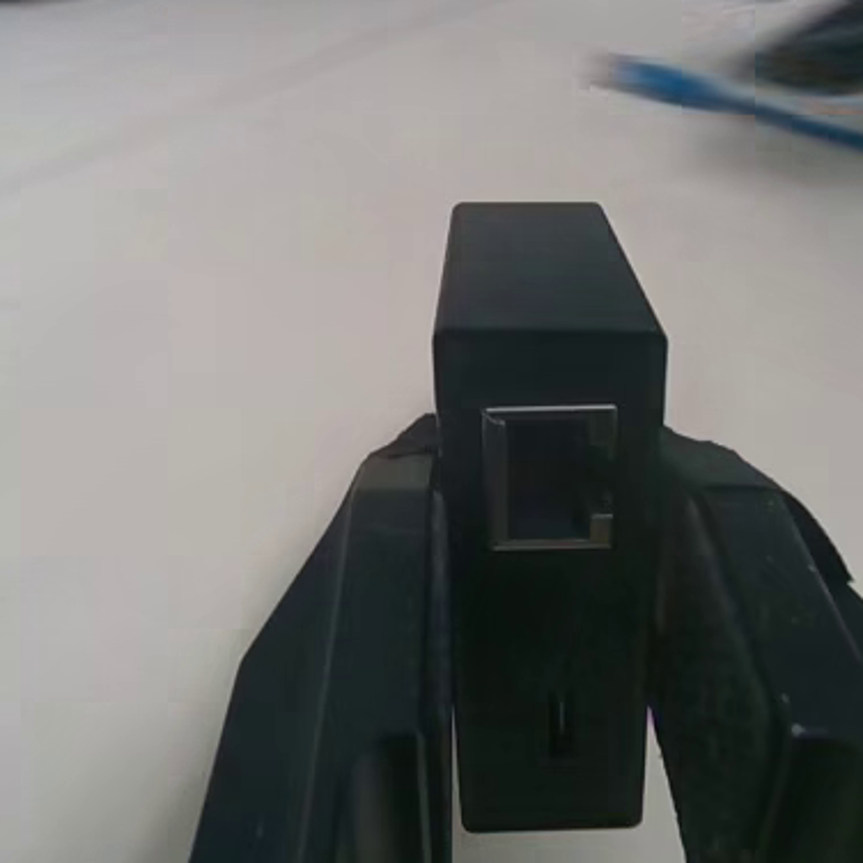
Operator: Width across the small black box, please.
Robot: approx. 1.8 cm
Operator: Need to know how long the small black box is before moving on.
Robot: approx. 6.9 cm
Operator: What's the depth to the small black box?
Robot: approx. 7.6 cm
